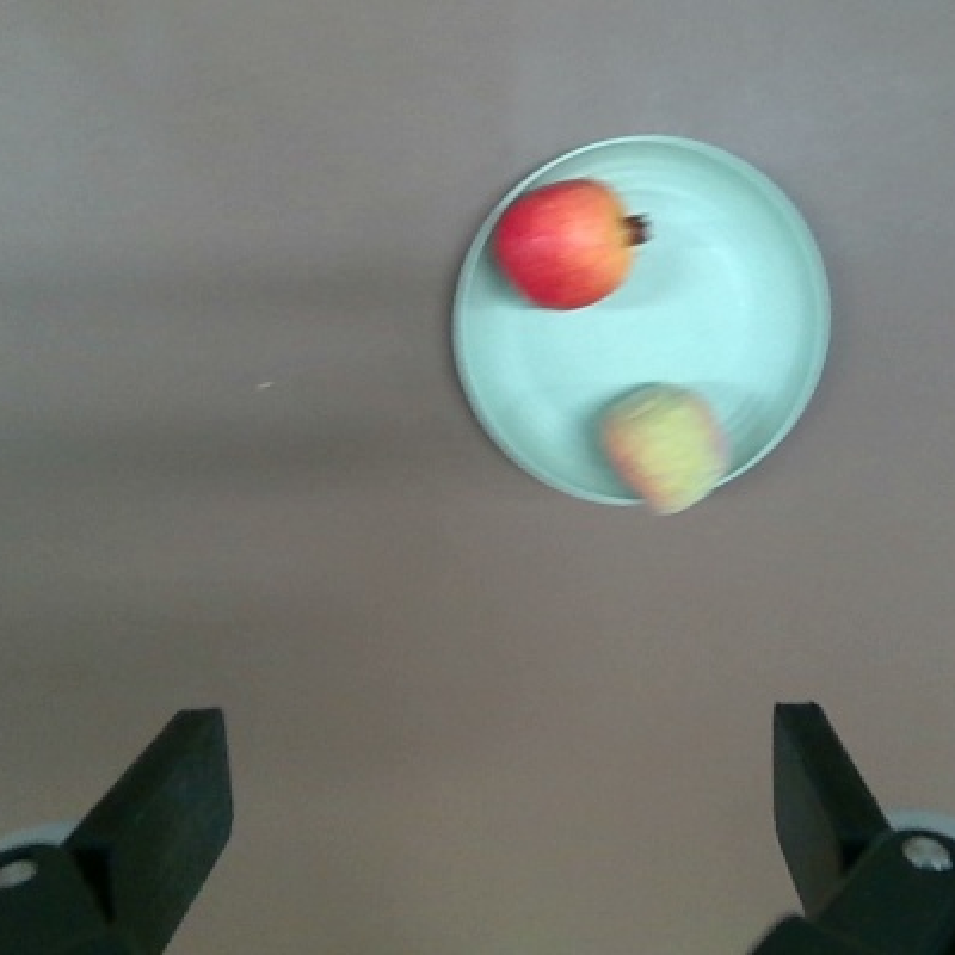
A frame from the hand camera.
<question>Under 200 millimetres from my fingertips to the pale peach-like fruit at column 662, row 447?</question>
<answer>No</answer>
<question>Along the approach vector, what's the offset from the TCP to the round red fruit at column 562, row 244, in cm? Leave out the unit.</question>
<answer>37.2</answer>
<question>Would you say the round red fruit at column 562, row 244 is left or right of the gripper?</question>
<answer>right</answer>
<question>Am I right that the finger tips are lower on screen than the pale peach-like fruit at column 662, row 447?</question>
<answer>Yes</answer>
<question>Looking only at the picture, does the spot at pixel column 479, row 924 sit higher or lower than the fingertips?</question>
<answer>Lower</answer>
